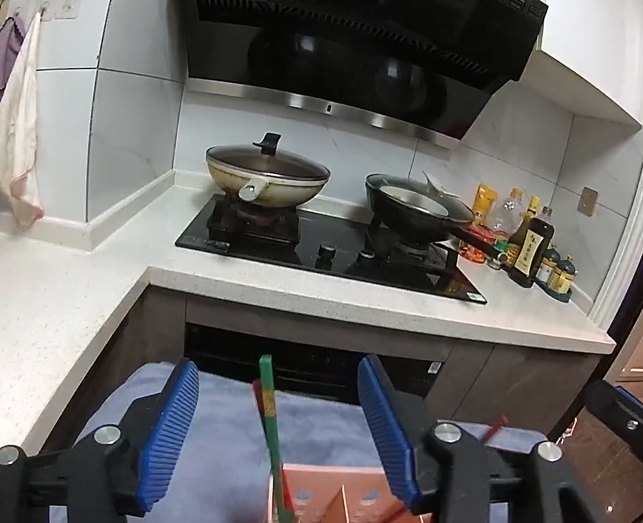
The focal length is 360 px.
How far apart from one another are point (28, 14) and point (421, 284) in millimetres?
1062

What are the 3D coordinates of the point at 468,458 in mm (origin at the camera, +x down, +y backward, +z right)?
(43, -67, 34)

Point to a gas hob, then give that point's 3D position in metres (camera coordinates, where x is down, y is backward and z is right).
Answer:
(328,252), at (-0.019, -0.824, 0.017)

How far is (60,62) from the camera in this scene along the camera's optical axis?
18.15 inches

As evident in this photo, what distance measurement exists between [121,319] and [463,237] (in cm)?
73.7

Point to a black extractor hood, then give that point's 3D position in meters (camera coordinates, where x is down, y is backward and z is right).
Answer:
[352,20], at (-0.580, -0.739, 0.093)

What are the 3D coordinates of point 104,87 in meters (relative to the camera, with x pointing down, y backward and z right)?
(-0.332, -0.533, -0.393)

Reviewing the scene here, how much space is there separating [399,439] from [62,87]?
0.728m

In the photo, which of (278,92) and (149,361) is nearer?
(149,361)

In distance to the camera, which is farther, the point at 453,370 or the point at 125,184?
the point at 453,370

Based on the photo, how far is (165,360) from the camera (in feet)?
2.439

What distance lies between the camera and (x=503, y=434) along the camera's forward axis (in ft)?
1.654

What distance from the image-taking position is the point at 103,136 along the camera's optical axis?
1.920ft

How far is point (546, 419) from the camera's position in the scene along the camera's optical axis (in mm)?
972

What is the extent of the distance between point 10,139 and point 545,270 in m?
1.560

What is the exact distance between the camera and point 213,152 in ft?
2.806

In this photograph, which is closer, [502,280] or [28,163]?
[28,163]

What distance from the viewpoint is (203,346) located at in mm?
735

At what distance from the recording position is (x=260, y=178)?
779 mm
